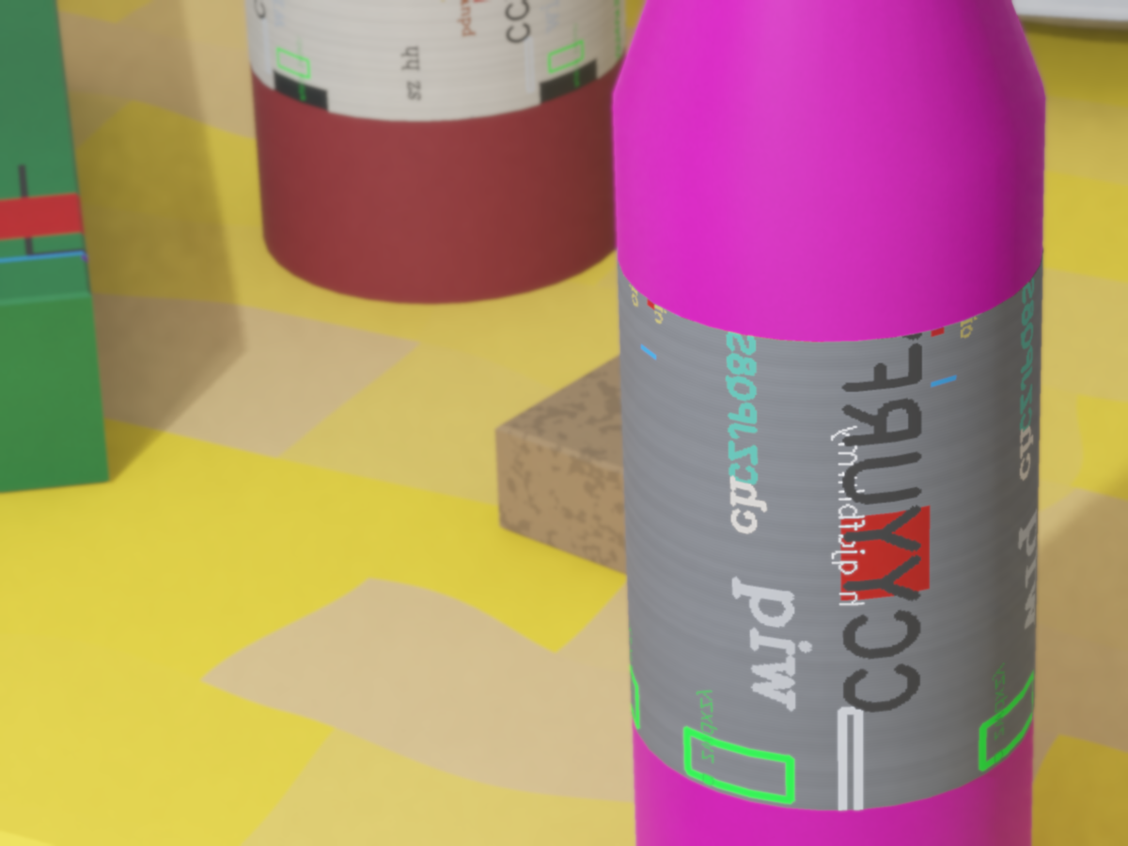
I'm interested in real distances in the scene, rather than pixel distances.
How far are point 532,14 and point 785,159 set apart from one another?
268 millimetres

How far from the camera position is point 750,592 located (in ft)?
1.980

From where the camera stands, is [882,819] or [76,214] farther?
[76,214]

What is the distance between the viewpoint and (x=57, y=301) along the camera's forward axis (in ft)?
2.545

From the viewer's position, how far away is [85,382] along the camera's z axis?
0.784 metres

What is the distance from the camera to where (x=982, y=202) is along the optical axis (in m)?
0.580

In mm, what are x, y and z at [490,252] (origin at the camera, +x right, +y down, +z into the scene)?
(-15, -34, 852)

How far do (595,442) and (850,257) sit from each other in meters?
0.186

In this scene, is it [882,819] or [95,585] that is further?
[95,585]

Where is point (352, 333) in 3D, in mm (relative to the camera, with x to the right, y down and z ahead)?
(-42, -18, 846)

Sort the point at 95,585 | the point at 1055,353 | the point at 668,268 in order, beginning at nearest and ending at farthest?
the point at 668,268 → the point at 95,585 → the point at 1055,353

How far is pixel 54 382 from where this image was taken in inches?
30.83

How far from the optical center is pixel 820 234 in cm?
57.5

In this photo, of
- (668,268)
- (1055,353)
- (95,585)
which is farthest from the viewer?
(1055,353)

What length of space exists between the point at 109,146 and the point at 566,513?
209 millimetres

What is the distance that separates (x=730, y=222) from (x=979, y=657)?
7.9 centimetres

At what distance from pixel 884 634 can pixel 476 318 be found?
0.850 feet

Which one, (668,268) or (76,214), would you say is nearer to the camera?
(668,268)

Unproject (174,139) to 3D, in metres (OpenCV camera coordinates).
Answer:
(-0.084, -0.061, 0.932)

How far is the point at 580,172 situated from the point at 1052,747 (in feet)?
0.652

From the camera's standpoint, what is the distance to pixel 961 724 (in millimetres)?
616

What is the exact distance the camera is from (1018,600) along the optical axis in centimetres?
61.8

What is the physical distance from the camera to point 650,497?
2.004 feet
